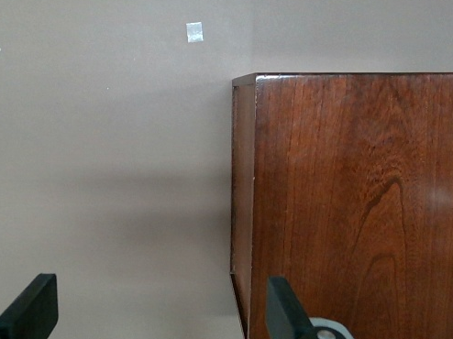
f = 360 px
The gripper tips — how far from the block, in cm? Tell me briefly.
It measures 29.7 cm.
